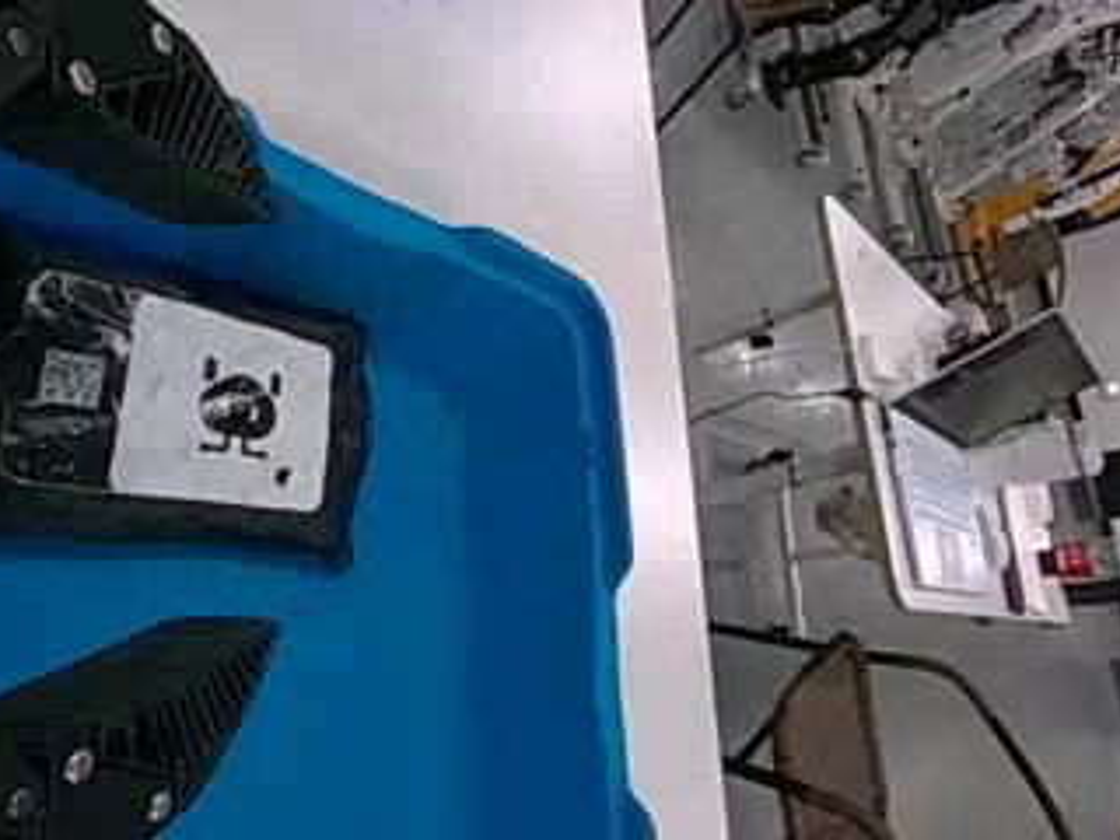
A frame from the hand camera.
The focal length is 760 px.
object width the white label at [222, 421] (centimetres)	6.0
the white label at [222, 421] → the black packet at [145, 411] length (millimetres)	22
